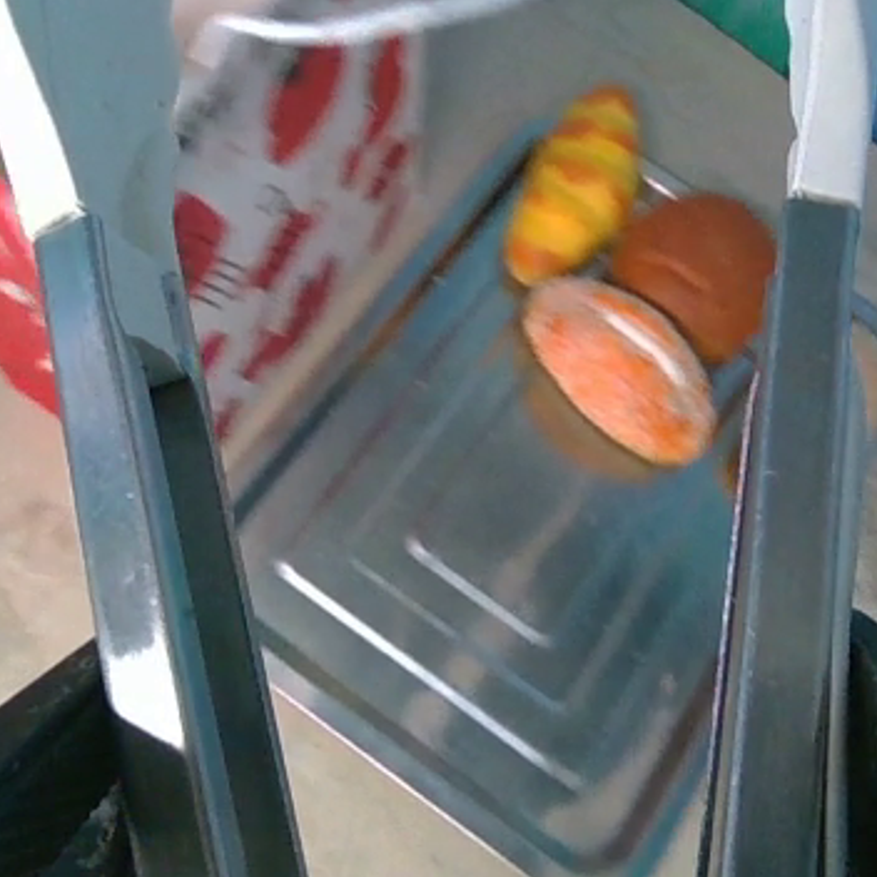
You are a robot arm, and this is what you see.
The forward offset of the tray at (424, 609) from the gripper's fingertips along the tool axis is 27.9 cm.
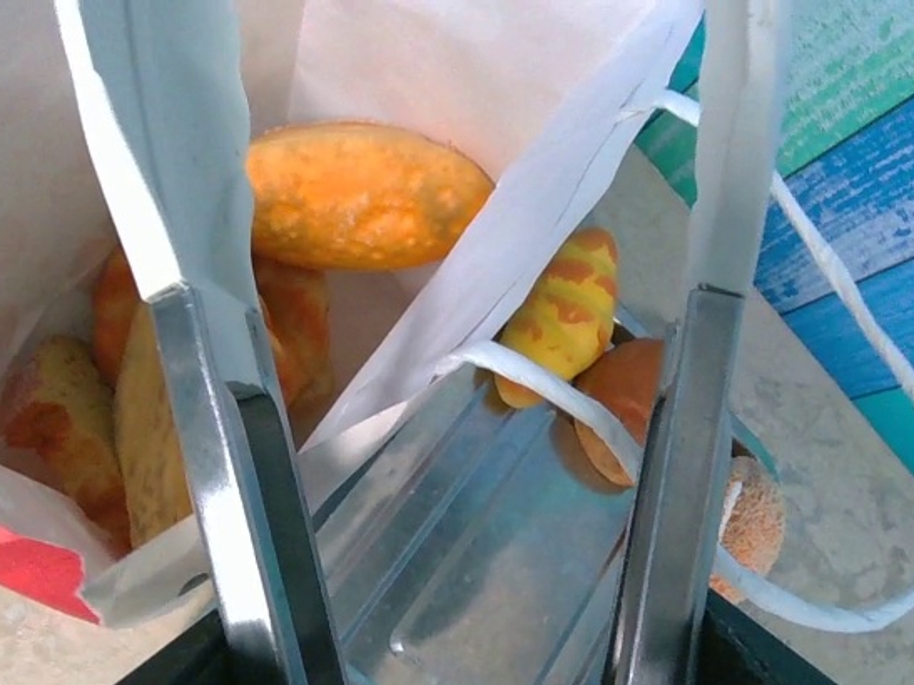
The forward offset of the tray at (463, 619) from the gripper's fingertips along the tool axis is 19.8 cm.
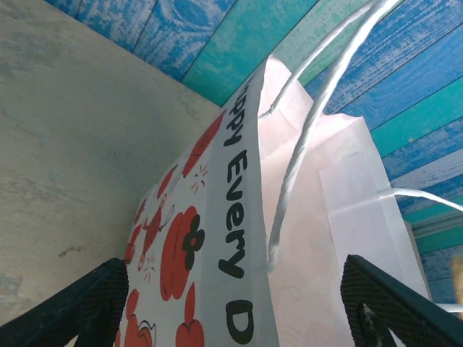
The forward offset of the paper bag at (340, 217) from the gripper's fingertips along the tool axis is 10.5 cm.
